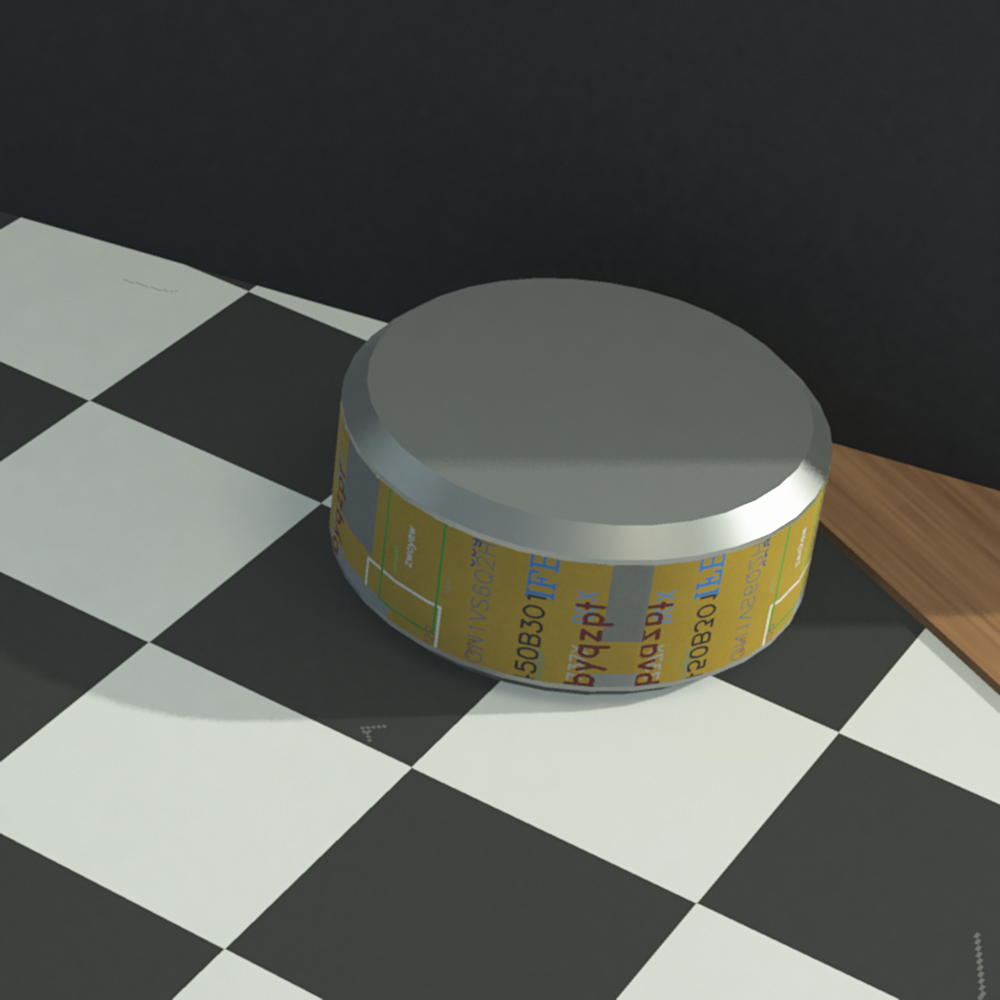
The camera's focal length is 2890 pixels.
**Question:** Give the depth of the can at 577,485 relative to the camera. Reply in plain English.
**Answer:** Roughly 47.2 cm from the viewpoint.

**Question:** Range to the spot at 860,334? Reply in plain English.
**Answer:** I'd estimate 53.8 cm.

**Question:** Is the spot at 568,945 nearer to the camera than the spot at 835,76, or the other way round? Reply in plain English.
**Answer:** The spot at 568,945 is nearer.

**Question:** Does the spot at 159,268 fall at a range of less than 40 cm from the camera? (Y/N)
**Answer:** N.

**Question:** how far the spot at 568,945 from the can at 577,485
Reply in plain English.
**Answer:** Looks like 7.9 cm.

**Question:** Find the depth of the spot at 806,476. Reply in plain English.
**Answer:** Maybe 48.5 cm.

